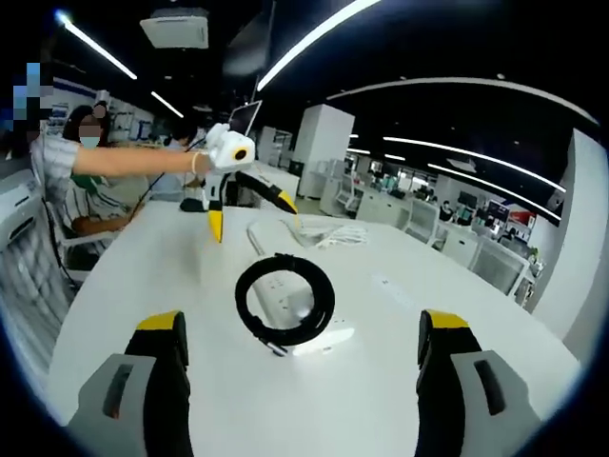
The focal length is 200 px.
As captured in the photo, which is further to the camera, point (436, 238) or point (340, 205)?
point (340, 205)

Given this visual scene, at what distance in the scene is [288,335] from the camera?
0.183 metres

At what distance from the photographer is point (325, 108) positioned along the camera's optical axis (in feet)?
14.197

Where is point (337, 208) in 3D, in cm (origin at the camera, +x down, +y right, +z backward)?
(-38.9, 65.7, -386.0)

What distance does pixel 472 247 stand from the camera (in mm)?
1525

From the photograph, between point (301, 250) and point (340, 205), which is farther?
point (340, 205)

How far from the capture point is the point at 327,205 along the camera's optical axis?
4.098 metres

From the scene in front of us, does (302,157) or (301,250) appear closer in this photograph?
(301,250)

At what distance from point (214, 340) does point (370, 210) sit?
294.4 cm

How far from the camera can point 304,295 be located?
207 millimetres

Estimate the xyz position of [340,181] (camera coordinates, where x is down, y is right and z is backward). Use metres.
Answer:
(-0.910, 0.715, -3.807)

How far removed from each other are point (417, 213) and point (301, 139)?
3869mm

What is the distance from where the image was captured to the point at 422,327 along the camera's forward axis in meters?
0.083

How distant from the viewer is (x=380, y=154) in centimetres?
481.9

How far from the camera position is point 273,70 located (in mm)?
2892

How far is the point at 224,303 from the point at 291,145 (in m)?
5.645

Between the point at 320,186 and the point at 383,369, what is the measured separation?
188.72 inches
